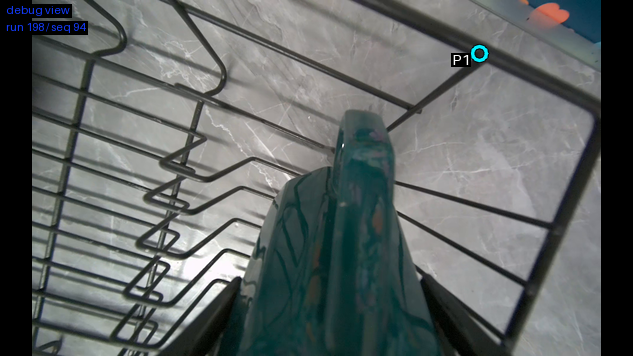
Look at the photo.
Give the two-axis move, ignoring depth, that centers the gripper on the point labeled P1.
5.3 cm to the right, 9.2 cm up
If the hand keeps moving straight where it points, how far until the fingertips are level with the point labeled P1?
1.8 cm
